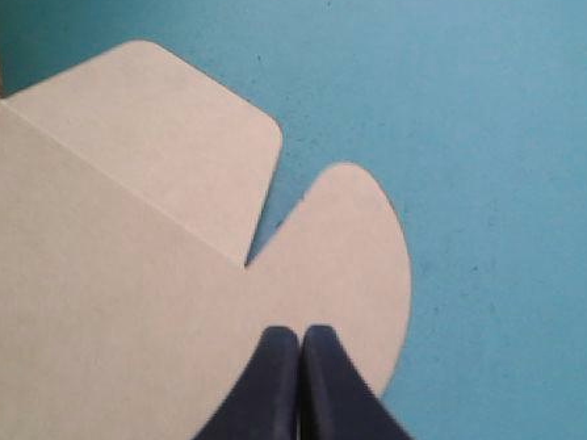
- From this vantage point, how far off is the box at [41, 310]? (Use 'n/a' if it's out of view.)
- ~35.0 centimetres
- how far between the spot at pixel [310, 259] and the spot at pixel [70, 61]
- ~21.7 centimetres
